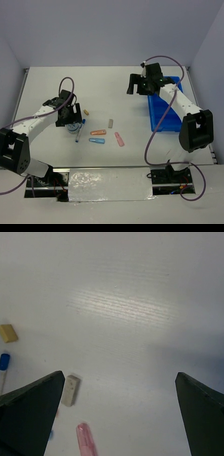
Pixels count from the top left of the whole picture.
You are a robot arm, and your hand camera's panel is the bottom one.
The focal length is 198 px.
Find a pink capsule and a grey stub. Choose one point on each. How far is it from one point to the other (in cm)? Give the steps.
Pink capsule: pixel (86, 445), depth ≈ 35.1 cm
Grey stub: pixel (69, 390), depth ≈ 33.4 cm
Offset across the image ≈ 10.6 cm
Depth offset = 35.1 - 33.4 = 1.7 cm
Straight-line distance = √(offset across the image² + depth offset²) = √(10.6² + 1.7²) = 10.7 cm
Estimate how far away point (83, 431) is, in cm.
34.9
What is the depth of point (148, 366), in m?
0.290
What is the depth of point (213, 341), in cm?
25.5
